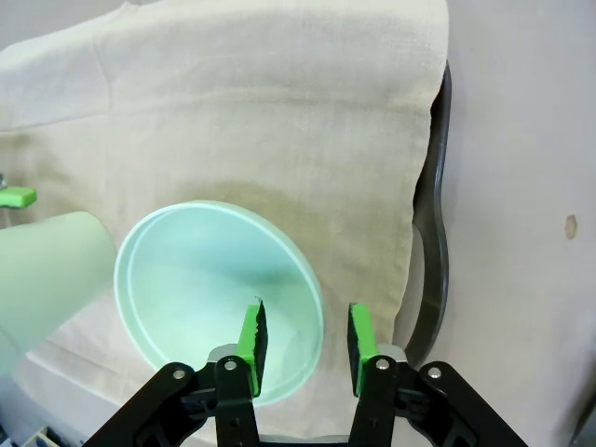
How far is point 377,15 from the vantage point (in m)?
0.136

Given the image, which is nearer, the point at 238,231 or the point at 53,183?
the point at 238,231

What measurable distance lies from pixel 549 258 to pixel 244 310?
0.187m

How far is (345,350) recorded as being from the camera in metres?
0.197

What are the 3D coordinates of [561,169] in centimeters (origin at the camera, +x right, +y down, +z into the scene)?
(15.4, -3.6, 15.4)

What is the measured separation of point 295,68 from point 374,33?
4.4 centimetres

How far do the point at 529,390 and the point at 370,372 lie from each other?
193 millimetres

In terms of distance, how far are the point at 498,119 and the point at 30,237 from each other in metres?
0.279

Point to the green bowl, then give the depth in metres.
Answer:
(196,280), 0.177 metres

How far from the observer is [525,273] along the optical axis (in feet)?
0.571

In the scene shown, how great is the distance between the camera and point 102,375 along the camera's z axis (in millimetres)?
255

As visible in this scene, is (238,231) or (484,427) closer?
(484,427)

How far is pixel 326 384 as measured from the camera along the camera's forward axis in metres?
0.205

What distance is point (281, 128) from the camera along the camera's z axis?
17.5cm

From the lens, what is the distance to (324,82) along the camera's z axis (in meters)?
0.159

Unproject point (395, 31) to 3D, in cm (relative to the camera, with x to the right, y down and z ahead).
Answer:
(4.5, -9.4, 13.6)

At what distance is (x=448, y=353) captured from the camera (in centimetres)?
19.8

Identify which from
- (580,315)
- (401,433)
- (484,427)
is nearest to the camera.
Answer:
(484,427)
